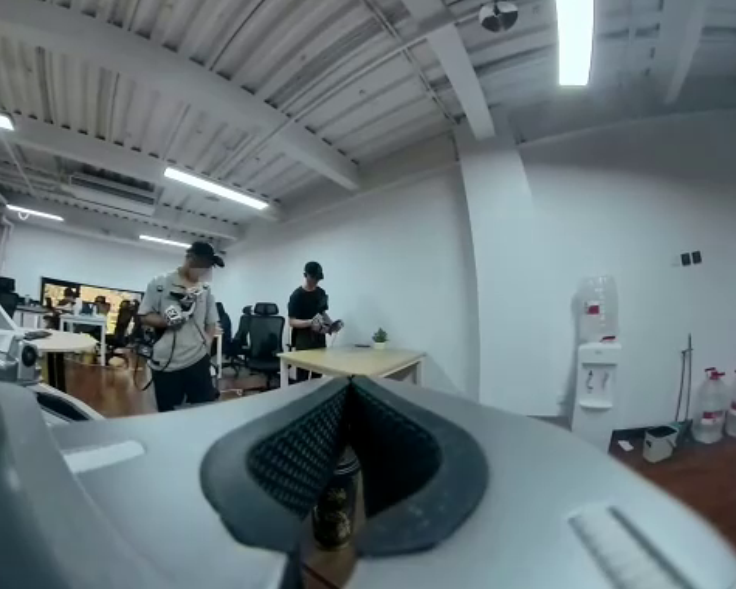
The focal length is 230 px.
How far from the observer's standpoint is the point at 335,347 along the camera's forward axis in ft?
7.84

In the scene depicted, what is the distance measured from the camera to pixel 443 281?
2.07 m

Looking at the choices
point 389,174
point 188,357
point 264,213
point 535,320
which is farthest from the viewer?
point 264,213

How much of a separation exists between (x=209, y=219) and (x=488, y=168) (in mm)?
4590

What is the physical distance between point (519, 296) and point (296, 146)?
2.21 m

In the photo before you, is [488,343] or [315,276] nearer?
[488,343]

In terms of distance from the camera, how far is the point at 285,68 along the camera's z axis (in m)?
1.16

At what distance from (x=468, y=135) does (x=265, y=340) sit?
320.1 centimetres

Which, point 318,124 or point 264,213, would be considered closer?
point 318,124

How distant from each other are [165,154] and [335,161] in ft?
6.79

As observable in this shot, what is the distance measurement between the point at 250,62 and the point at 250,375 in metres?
3.86

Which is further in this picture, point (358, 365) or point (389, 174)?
point (389, 174)

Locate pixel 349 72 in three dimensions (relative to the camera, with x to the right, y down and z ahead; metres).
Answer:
(-0.117, -1.625, 1.249)

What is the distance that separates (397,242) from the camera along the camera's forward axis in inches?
92.14

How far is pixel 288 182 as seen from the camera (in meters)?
2.84

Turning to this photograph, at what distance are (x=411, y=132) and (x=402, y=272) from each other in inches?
55.76

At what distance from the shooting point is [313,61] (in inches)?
44.37

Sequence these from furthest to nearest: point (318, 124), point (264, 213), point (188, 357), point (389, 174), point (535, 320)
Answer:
1. point (264, 213)
2. point (389, 174)
3. point (318, 124)
4. point (535, 320)
5. point (188, 357)

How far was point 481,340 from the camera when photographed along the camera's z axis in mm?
1708

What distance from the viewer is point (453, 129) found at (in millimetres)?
1775

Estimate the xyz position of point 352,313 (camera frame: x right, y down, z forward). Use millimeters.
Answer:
(-175, 222, 2648)

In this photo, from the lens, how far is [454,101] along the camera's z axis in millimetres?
1525

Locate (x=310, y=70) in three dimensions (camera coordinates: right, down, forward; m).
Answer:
(-0.407, -1.628, 1.207)
